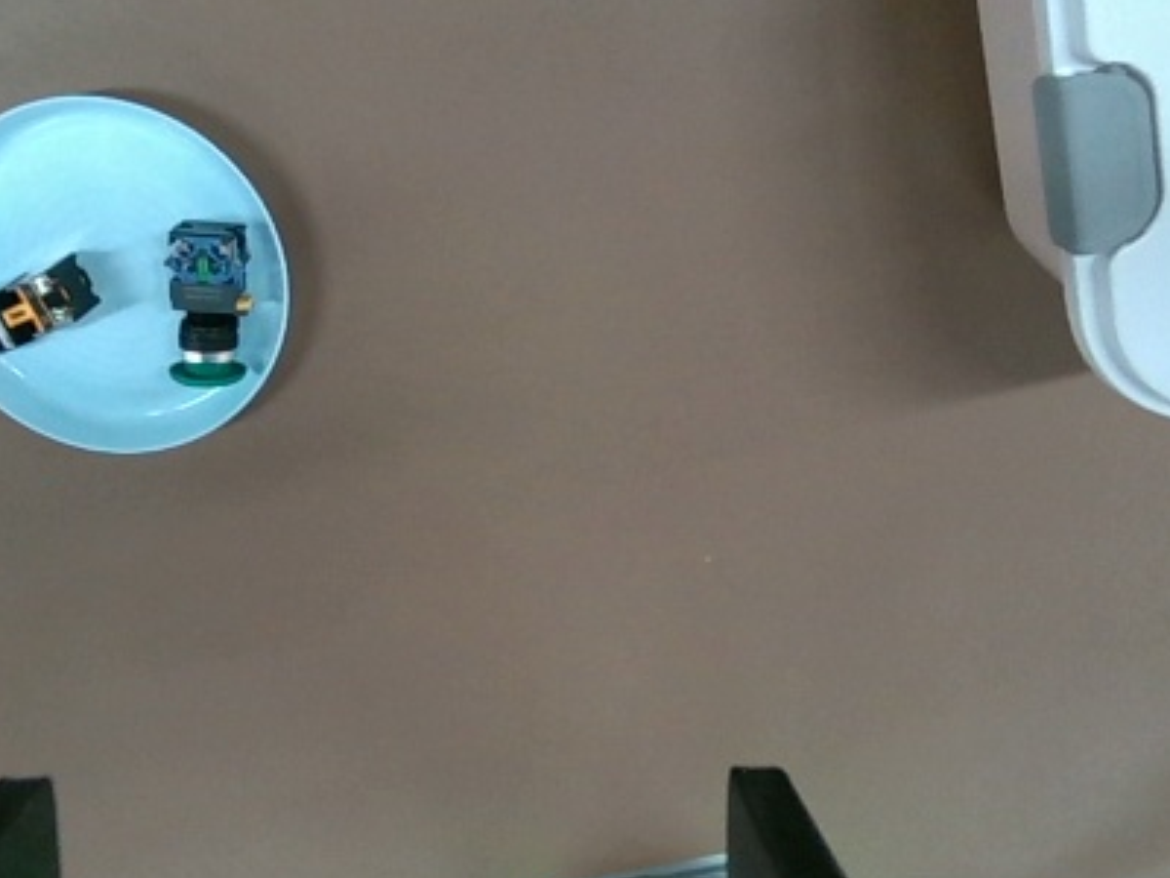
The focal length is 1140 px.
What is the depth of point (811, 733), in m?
0.669
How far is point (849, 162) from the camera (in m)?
0.546
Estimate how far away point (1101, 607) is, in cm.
63.1
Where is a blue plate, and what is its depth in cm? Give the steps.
Location: (89, 177)
Edges: (103, 98), (103, 449)
Apparent size = 449 - 98 = 351 px
True size ≈ 18.3 cm
Distance = focal length · true size / apparent size = 1140 · 18.3 / 351 = 59.4 cm
